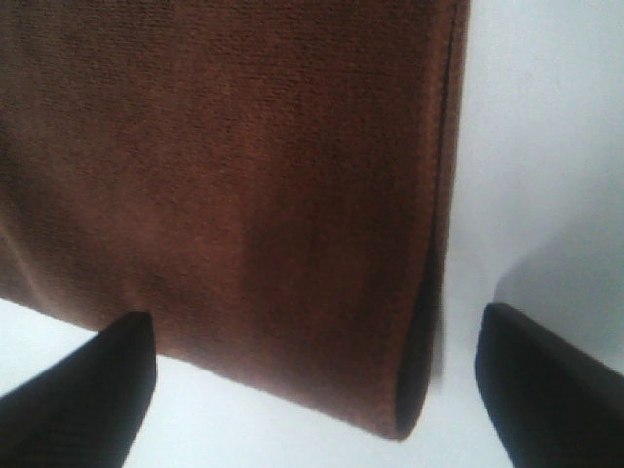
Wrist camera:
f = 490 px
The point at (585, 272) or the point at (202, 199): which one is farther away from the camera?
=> the point at (202, 199)
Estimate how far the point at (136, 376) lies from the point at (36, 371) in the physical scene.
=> 5.6 inches
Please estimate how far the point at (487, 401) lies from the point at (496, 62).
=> 3.1 inches
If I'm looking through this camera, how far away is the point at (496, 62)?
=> 4.6 inches
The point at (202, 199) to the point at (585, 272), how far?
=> 4.3 inches
